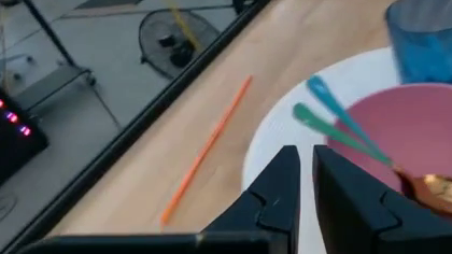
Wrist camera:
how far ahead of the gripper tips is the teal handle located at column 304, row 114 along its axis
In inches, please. 6.9 in
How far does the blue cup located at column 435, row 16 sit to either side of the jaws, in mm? Right by 159 mm
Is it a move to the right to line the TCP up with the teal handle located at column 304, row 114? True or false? True
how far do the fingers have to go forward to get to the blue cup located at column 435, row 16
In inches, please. 10.6 in
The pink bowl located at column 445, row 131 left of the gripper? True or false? False
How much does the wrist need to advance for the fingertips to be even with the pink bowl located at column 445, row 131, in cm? 18.0 cm
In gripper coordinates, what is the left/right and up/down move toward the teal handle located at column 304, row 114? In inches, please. Right by 0.7 in, down by 2.4 in
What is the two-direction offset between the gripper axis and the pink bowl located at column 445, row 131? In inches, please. Right by 5.6 in, down by 3.1 in
